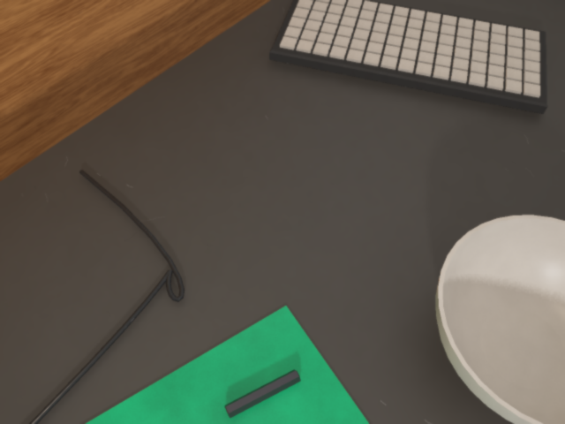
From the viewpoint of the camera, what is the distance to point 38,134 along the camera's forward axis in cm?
73.6

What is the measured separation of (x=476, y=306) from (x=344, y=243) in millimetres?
119

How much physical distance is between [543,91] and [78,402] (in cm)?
53.1

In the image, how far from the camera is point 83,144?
52.5 cm

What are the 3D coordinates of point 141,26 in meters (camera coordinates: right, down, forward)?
(-0.205, -0.270, 0.774)

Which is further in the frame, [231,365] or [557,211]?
[557,211]

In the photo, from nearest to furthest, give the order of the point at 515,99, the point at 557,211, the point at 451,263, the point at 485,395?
the point at 485,395, the point at 451,263, the point at 557,211, the point at 515,99

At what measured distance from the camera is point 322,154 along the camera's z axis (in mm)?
525

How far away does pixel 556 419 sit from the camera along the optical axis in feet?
1.205

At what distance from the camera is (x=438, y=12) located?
63.9 centimetres

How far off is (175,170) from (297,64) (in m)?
0.194

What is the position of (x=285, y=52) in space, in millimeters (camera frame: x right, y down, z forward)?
(3, -177, 590)

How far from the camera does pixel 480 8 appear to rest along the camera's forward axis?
0.670 metres

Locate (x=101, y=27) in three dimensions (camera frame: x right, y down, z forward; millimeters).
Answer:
(-245, -249, 719)

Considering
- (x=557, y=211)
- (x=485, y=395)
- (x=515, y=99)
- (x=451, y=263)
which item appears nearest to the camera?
(x=485, y=395)

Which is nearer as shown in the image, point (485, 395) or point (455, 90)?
point (485, 395)

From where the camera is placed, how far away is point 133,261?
17.76 inches

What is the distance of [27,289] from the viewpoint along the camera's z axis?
1.424ft

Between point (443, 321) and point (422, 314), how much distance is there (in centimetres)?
7.5

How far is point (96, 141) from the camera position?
0.527 m

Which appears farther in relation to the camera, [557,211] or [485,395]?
[557,211]

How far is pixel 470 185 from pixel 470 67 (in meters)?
0.152

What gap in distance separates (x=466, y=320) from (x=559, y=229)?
99 mm
